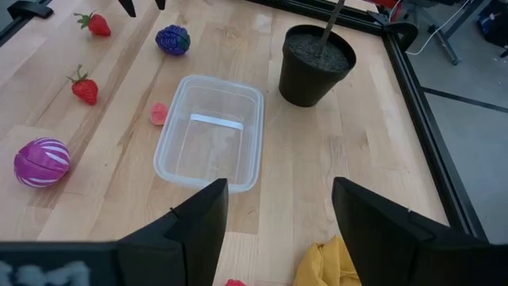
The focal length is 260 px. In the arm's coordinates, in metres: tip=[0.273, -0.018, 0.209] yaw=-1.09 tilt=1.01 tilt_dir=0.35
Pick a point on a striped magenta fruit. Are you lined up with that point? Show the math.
Striped magenta fruit: at (41, 162)
Spot straight below the gripper: (223, 276)
Error right in the picture ≈ -0.204 m
Error up in the picture ≈ 0.093 m
Picture right, in the arm's axes = (cos(yaw), sin(yaw)) = (cos(-1.09), sin(-1.09)) = (0.462, -0.887)
Picture up, in the arm's axes = (-sin(yaw), cos(yaw)) = (0.887, 0.462)
Move = error right * picture right + error up * picture up = -0.204 * (0.462, -0.887) + 0.093 * (0.887, 0.462) = (-0.012, 0.224) m
Goal = tip + move = (0.273, -0.018) + (-0.012, 0.224) = (0.261, 0.206) m
Length of the move = sqrt((-0.012)^2 + 0.224^2) = 0.224 m
Lined up (within 0.02 m)? 0.224 >= 0.02, so no
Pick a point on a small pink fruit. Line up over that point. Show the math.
Small pink fruit: at (158, 114)
Spot straight below the gripper: (223, 276)
Error right in the picture ≈ -0.111 m
Error up in the picture ≈ 0.201 m
Picture right, in the arm's axes = (cos(yaw), sin(yaw)) = (cos(-1.09), sin(-1.09)) = (0.462, -0.887)
Picture up, in the arm's axes = (-sin(yaw), cos(yaw)) = (0.887, 0.462)
Move = error right * picture right + error up * picture up = -0.111 * (0.462, -0.887) + 0.201 * (0.887, 0.462) = (0.127, 0.191) m
Goal = tip + move = (0.273, -0.018) + (0.127, 0.191) = (0.400, 0.173) m
Length of the move = sqrt(0.127^2 + 0.191^2) = 0.229 m
Lined up before moving (within 0.02 m)? 0.229 >= 0.02, so no
